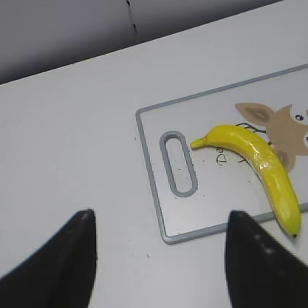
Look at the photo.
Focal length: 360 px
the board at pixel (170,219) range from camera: 51 cm
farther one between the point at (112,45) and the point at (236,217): the point at (112,45)
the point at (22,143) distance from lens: 62 cm
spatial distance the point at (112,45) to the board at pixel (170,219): 37 cm
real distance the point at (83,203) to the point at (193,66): 30 cm
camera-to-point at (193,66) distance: 63 cm
